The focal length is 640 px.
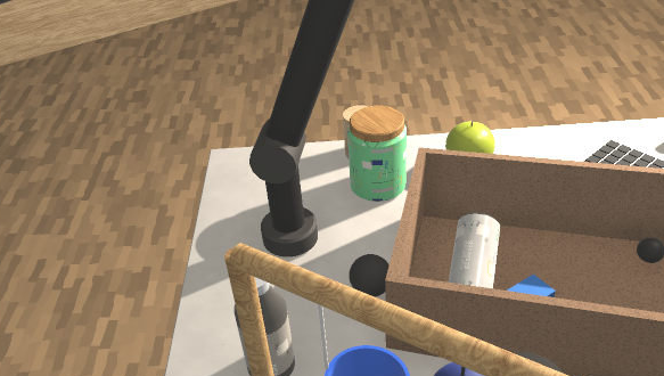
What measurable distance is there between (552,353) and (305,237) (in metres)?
0.356

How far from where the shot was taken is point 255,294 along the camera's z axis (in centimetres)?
51.4

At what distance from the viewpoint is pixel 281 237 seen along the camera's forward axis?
909 millimetres

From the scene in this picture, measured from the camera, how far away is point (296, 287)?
457 mm

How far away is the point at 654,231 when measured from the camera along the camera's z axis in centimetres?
89.5

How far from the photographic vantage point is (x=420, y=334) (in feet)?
1.363

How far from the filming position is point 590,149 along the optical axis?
1.086m

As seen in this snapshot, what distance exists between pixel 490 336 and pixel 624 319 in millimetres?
139

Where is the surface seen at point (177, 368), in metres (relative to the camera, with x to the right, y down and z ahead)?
(-0.192, 0.224, 0.784)

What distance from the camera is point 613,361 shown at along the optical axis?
0.710 meters

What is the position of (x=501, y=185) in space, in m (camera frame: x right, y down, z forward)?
(0.234, -0.004, 0.907)

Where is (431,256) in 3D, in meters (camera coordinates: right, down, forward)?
(0.138, 0.097, 0.908)

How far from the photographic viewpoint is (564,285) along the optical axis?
855 mm

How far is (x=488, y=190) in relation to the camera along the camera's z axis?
0.919 metres
